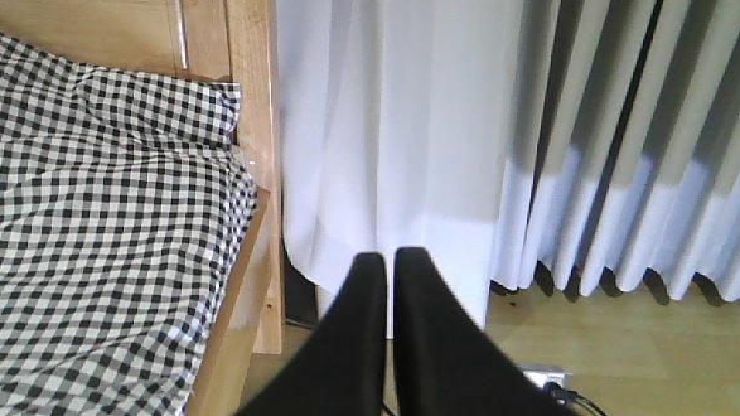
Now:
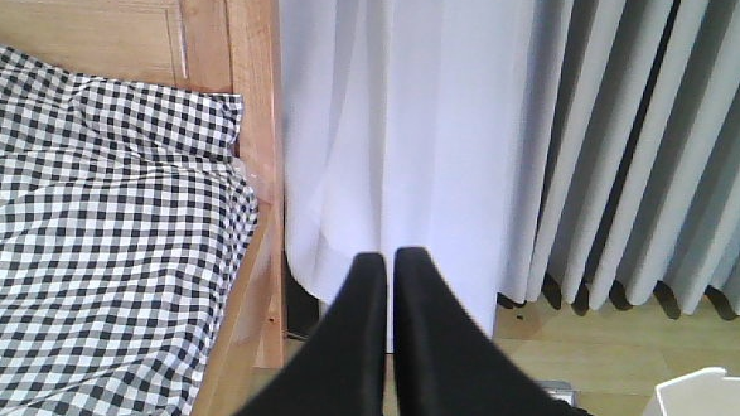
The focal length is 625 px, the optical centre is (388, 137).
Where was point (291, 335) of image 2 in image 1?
[290, 322]
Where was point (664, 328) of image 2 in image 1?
[654, 313]
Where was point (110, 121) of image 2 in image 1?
[113, 109]
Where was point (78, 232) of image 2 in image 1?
[84, 214]
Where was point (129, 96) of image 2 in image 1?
[131, 85]
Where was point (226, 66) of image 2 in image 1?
[225, 55]
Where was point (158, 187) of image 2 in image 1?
[160, 171]
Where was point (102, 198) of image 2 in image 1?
[107, 181]
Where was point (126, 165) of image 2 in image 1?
[129, 151]
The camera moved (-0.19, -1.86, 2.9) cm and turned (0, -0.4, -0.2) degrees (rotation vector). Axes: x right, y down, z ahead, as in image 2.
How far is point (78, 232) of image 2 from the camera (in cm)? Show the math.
Same point in image 1: (84, 214)
Lens distortion: small
Corrected for the turn = (84, 214) rotated by (0, 0.4, 0.2) degrees = (89, 213)
Parallax in y = 213 - 232 = -19 px
Pixels from centre = 213 - 137 = 76 px
Depth = (focal length * move down - pixels from centre * move ahead) / parallax = (625 * (-1.86) - 76 * 2.9) / (-19) = (-1162.5 - 220.4) / (-19) = -1382.9 / (-19) = 72.8 cm
